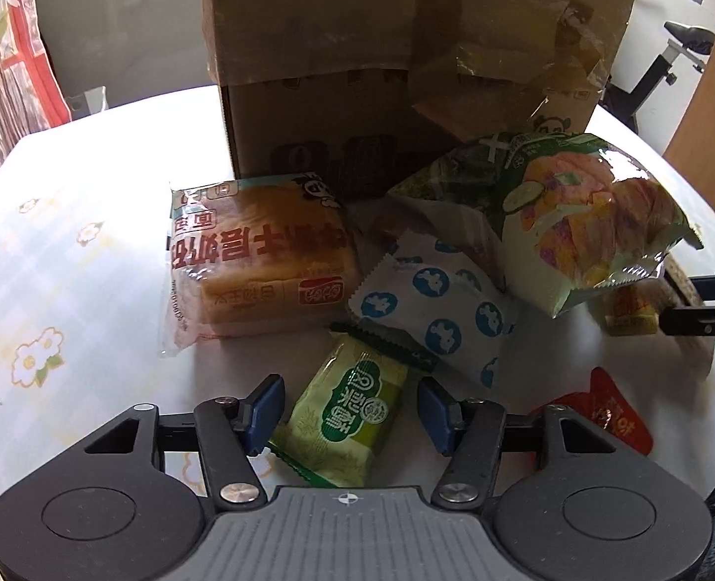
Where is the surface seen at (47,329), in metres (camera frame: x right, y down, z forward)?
(-0.191, 0.023, 0.169)

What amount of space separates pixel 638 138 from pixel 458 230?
50.2 centimetres

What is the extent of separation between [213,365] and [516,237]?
0.15 m

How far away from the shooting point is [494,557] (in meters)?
0.04

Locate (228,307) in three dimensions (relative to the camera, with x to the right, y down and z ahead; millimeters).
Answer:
(-57, 7, 157)

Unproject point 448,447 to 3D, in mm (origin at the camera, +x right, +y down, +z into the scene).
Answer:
(26, 44, 96)

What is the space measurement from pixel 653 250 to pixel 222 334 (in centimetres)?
22.0

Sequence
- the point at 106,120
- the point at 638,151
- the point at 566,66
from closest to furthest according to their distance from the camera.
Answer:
the point at 566,66, the point at 106,120, the point at 638,151

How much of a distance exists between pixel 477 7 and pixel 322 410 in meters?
0.22

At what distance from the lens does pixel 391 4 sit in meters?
0.14

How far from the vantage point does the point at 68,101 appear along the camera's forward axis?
0.73 metres

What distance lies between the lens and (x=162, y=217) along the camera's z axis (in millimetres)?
232

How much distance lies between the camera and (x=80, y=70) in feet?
2.89

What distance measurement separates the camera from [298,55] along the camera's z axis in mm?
155

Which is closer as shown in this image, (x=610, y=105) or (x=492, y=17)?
(x=492, y=17)

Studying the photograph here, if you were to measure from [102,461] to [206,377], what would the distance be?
0.11 m

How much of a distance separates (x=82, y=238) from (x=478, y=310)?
26.7 centimetres

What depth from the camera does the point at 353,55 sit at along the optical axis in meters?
0.16

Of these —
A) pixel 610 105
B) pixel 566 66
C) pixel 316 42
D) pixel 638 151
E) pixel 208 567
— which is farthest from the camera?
pixel 610 105

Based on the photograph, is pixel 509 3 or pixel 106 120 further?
pixel 106 120

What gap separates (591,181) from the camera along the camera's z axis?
142mm

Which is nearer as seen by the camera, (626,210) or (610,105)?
(626,210)

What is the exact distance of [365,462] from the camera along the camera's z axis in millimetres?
136
